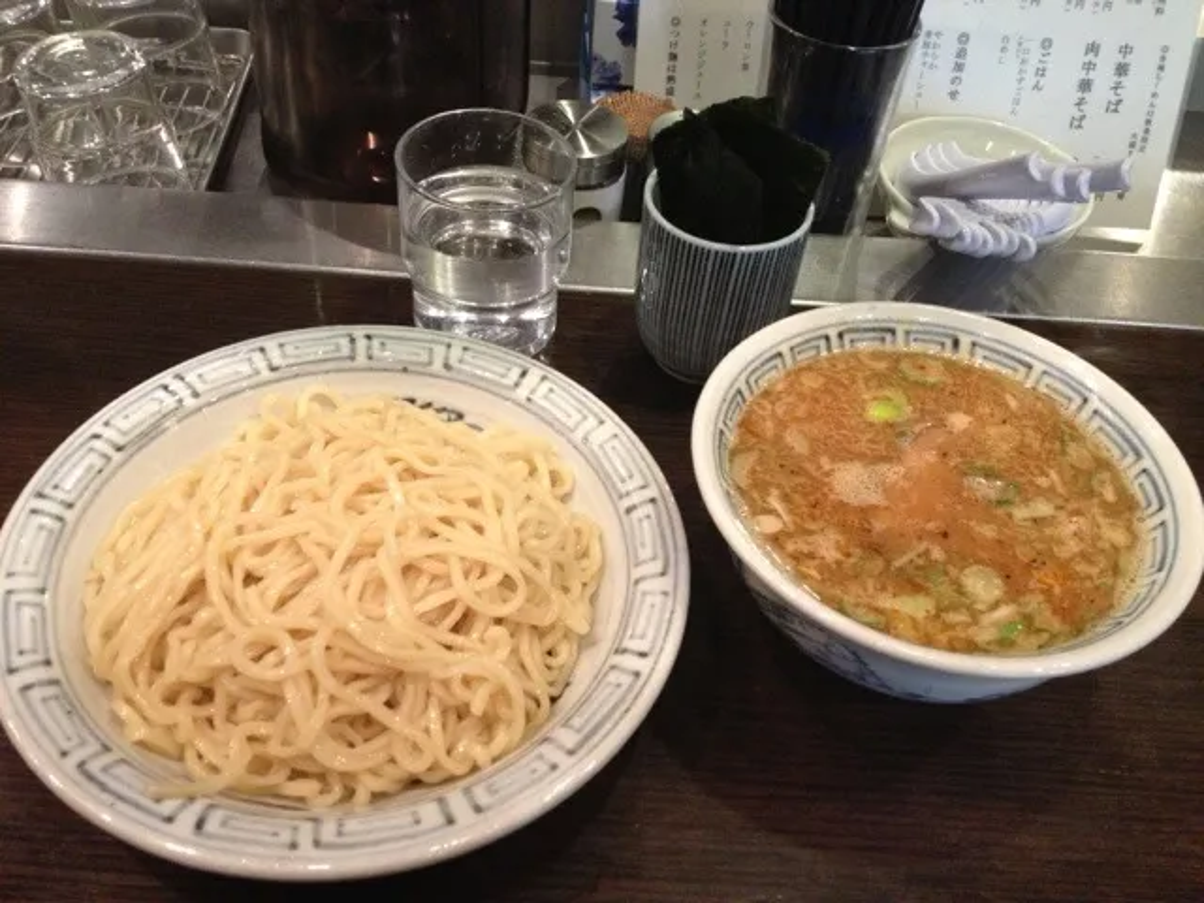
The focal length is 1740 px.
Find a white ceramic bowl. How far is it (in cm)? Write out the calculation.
Pixel: (973, 145)
Opposite edges: (883, 151), (1093, 200)
Size in pixels = sqrt((1093 - 883)^2 + (200 - 151)^2) = 216 px
Actual size ≈ 10.3 cm
Distance from the camera = focal length * actual size / size in pixels = 1740 * 10.3 / 216 = 83.0 cm
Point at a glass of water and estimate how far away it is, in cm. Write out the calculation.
Pixel: (486, 224)
Opposite edges: (475, 110), (501, 345)
Size in pixels = sqrt((501 - 475)^2 + (345 - 110)^2) = 236 px
Actual size ≈ 9.8 cm
Distance from the camera = focal length * actual size / size in pixels = 1740 * 9.8 / 236 = 72.3 cm
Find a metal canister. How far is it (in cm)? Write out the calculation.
Pixel: (591, 155)
Opposite edges: (574, 100), (612, 221)
Size in pixels = sqrt((612 - 574)^2 + (221 - 100)^2) = 127 px
Actual size ≈ 5.7 cm
Distance from the camera = focal length * actual size / size in pixels = 1740 * 5.7 / 127 = 78.1 cm
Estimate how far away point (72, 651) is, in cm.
57.1
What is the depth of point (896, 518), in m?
0.594
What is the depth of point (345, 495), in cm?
61.7
